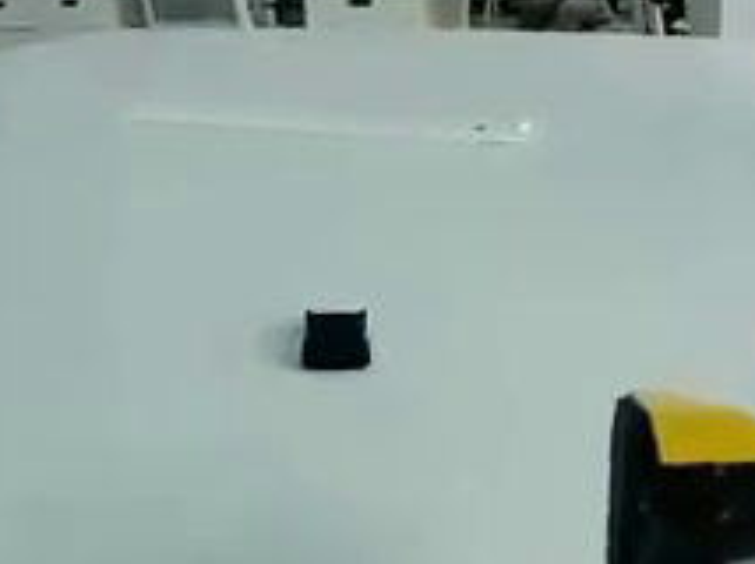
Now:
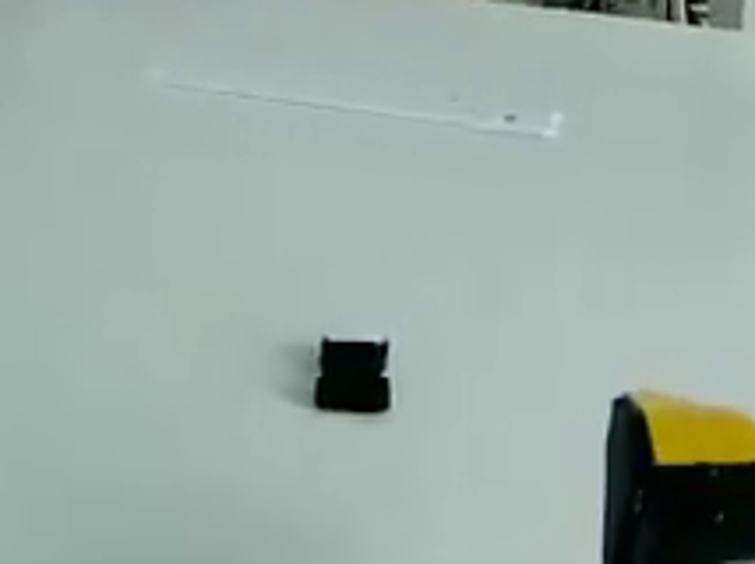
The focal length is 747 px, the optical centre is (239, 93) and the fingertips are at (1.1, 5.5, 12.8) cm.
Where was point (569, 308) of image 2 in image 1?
[554, 305]
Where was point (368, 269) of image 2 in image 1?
[351, 262]
